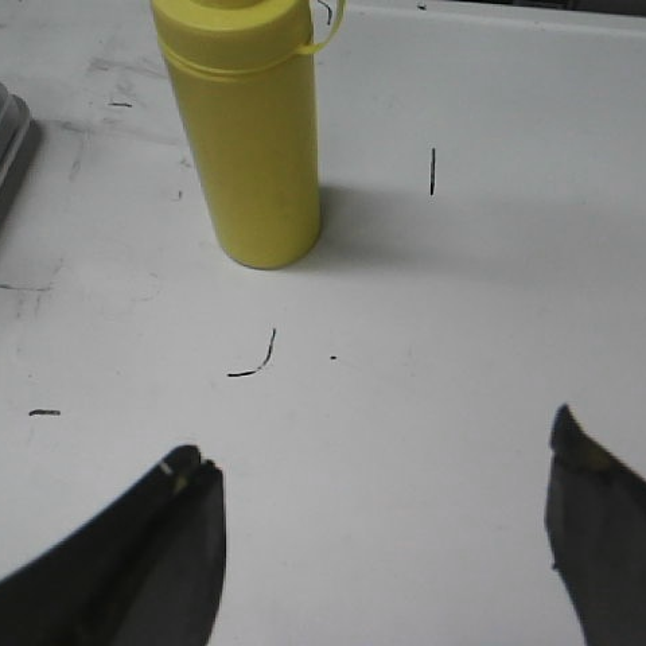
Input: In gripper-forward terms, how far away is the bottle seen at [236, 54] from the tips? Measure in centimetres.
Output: Close to 16.8cm.
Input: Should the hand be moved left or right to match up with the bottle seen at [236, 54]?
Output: That's left.
